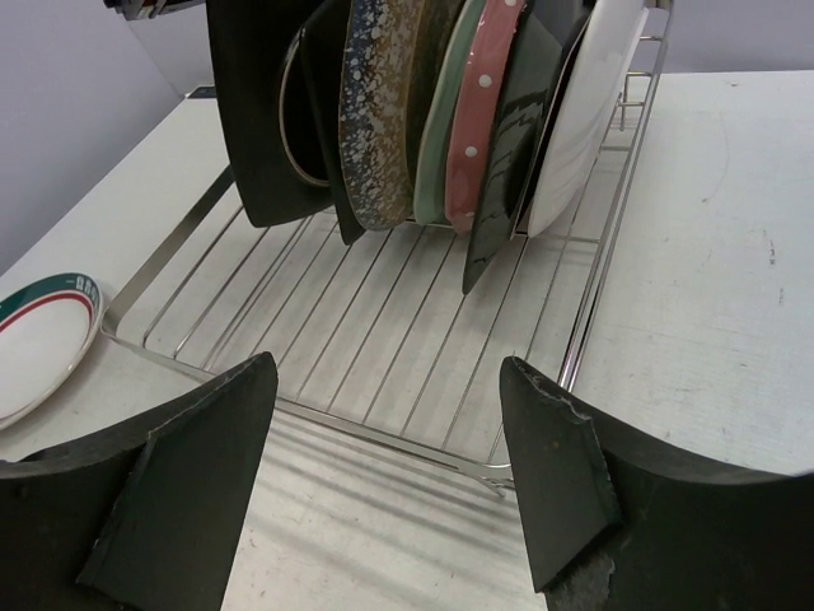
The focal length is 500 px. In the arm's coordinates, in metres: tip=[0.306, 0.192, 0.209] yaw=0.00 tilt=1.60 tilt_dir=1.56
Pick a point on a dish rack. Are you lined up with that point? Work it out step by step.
Dish rack: pixel (388, 357)
Spot straight below the gripper: (492, 547)
Offset right in the picture ~ -0.066 m
Offset up in the picture ~ 0.145 m
Picture right, in the arm's axes = (cos(yaw), sin(yaw)) = (cos(0.00), sin(0.00)) = (1.000, 0.000)
Picture up, in the arm's axes = (-sin(yaw), cos(yaw)) = (0.000, 1.000)
Move = offset right * picture right + offset up * picture up = -0.066 * (1.000, 0.000) + 0.145 * (0.000, 1.000) = (-0.066, 0.145) m
Goal = tip + move = (0.306, 0.192) + (-0.066, 0.145) = (0.240, 0.337) m
Distance to move = sqrt((-0.066)**2 + 0.145**2) = 0.159 m
Lined up (within 0.02 m)? 0.159 >= 0.02, so no
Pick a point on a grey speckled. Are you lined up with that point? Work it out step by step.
Grey speckled: pixel (383, 26)
Spot straight below the gripper: (492, 547)
Offset right in the picture ~ 0.003 m
Offset up in the picture ~ 0.183 m
Picture right, in the arm's axes = (cos(yaw), sin(yaw)) = (cos(0.00), sin(0.00)) = (1.000, 0.000)
Picture up, in the arm's axes = (-sin(yaw), cos(yaw)) = (0.000, 1.000)
Move = offset right * picture right + offset up * picture up = 0.003 * (1.000, 0.000) + 0.183 * (0.000, 1.000) = (0.003, 0.183) m
Goal = tip + move = (0.306, 0.192) + (0.003, 0.183) = (0.309, 0.375) m
Distance to move = sqrt(0.003**2 + 0.183**2) = 0.183 m
Lined up (within 0.02 m)? 0.183 >= 0.02, so no
